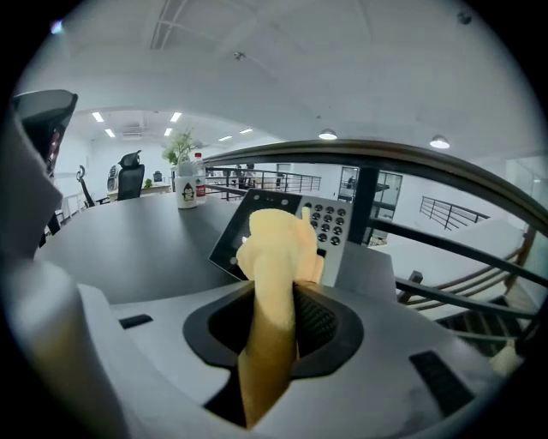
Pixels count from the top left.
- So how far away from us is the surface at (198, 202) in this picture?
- around 0.53 m
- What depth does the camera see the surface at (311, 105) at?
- around 3.19 m
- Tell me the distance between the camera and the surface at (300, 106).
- around 3.31 m
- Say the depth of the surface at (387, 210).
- around 5.66 m
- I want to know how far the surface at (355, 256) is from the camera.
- around 0.24 m
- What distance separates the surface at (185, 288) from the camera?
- around 0.14 m
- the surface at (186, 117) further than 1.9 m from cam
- yes
